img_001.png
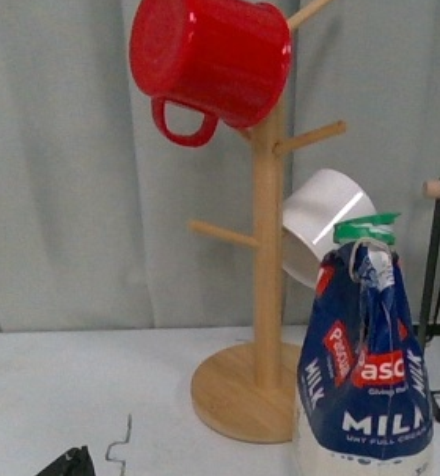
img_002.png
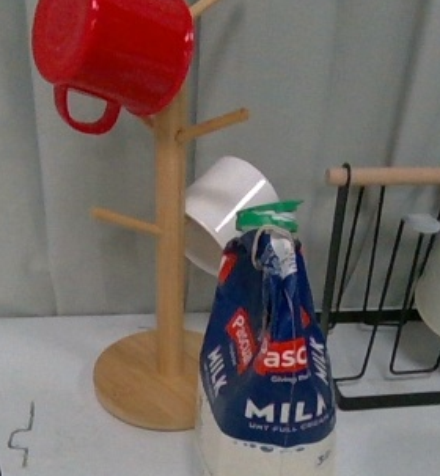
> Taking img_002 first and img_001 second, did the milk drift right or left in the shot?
Right
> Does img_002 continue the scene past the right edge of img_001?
Yes
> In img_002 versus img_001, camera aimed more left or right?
Right
